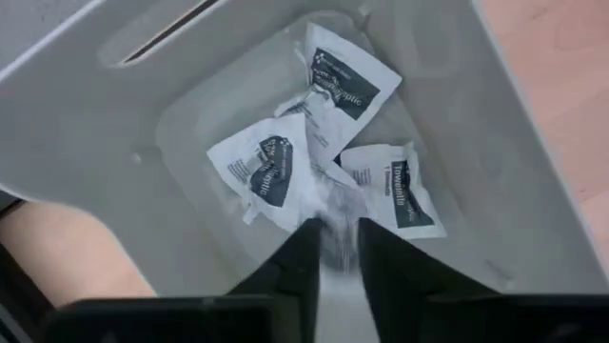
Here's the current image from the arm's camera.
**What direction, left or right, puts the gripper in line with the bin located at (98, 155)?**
left

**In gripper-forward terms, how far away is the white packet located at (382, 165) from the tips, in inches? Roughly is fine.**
2

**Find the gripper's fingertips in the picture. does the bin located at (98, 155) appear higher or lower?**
Higher

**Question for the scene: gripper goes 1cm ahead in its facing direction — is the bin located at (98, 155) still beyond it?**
Yep

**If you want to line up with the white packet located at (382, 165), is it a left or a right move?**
right

